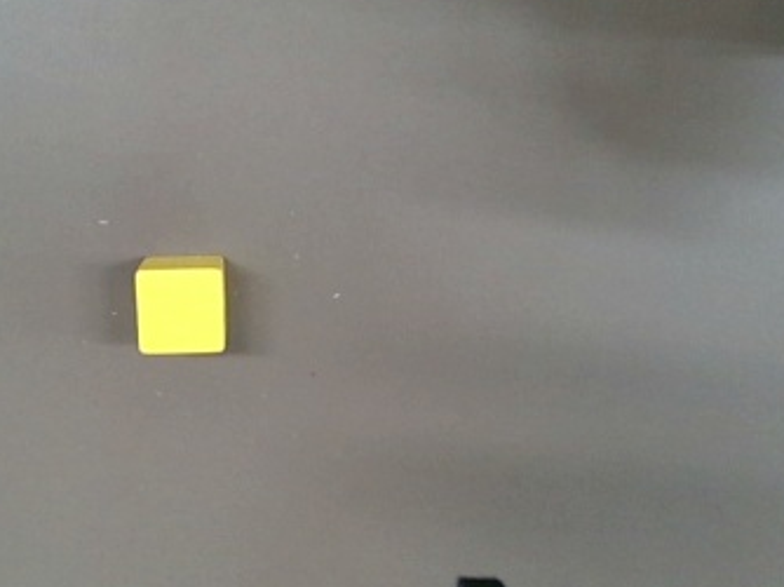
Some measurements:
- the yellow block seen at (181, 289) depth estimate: 51.3 cm.
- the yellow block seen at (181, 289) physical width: 4.9 cm.
